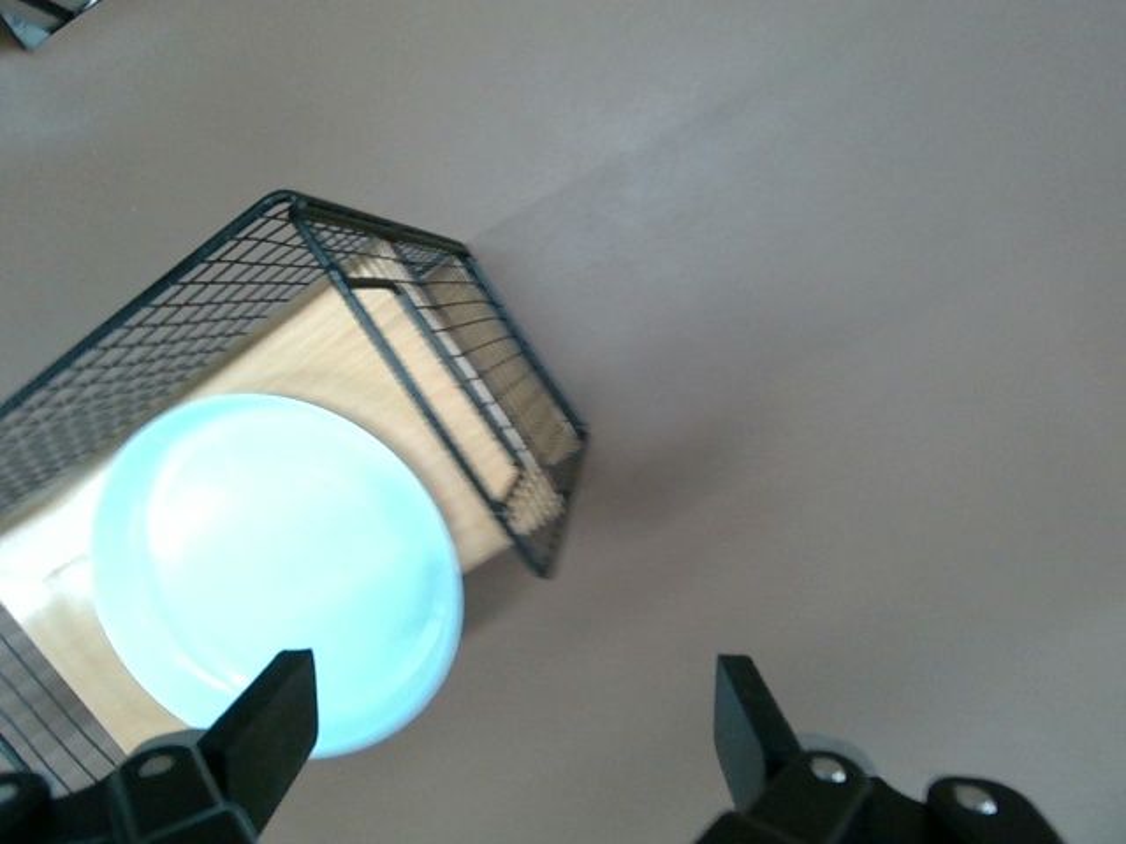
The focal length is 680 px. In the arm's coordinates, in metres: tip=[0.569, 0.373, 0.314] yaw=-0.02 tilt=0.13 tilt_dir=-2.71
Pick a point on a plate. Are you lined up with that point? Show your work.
Plate: at (264, 528)
Spot straight below the gripper: (599, 432)
Error right in the picture ≈ -0.155 m
Error up in the picture ≈ -0.018 m
Picture right, in the arm's axes = (cos(yaw), sin(yaw)) = (cos(-0.02), sin(-0.02)) = (1.000, -0.020)
Picture up, in the arm's axes = (-sin(yaw), cos(yaw)) = (0.020, 1.000)
Move = error right · picture right + error up · picture up = -0.155 · (1.000, -0.020) + (-0.018) · (0.020, 1.000) = (-0.155, -0.015) m
New position = tip + move = (0.569, 0.373) + (-0.155, -0.015) = (0.414, 0.358) m
Length of the move = √((-0.155)² + (-0.015)²) = 0.156 m
Lined up (within 0.02 m)? 0.156 ≥ 0.02, so no
